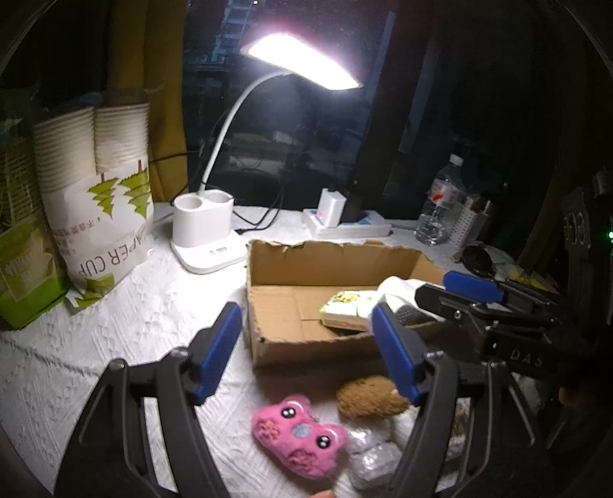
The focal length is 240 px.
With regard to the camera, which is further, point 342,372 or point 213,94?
point 213,94

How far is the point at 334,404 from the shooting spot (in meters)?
0.184

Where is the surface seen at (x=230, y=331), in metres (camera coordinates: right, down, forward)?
(-0.034, 0.038, 0.099)

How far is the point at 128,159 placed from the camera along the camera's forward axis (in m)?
0.182

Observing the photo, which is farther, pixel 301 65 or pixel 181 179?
pixel 181 179

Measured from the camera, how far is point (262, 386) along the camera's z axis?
18.6 cm

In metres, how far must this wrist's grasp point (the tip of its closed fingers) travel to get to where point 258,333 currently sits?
0.056

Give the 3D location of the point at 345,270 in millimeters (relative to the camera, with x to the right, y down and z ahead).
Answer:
(54, 31, 311)

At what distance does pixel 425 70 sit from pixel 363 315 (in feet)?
2.194

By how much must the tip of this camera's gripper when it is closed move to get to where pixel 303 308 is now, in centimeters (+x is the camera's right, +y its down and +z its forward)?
(-0.1, 4.0, 14.5)

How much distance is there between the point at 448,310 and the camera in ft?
0.422

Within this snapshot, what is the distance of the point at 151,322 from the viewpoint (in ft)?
0.663

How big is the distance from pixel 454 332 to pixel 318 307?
0.220 m

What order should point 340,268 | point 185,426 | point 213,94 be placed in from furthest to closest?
point 213,94 > point 340,268 > point 185,426

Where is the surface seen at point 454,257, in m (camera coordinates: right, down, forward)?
(0.359, 0.024, 0.478)

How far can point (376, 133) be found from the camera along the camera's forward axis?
50.2 centimetres

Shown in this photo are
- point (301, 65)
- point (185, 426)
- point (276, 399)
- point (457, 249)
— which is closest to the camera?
point (185, 426)

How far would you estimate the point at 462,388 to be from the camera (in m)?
0.060

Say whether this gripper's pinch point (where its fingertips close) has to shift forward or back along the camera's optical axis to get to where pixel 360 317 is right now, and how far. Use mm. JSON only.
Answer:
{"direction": "forward", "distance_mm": 90}

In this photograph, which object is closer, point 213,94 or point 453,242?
point 213,94

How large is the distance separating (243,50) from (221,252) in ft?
0.841

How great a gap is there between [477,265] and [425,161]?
1.190 feet

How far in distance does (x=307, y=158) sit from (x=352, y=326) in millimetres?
413

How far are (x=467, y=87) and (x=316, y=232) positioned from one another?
2.489 ft

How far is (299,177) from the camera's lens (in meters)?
0.538

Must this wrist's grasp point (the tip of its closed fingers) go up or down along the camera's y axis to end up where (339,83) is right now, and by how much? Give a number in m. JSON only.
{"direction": "up", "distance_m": 0.213}

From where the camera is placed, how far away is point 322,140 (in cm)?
50.8
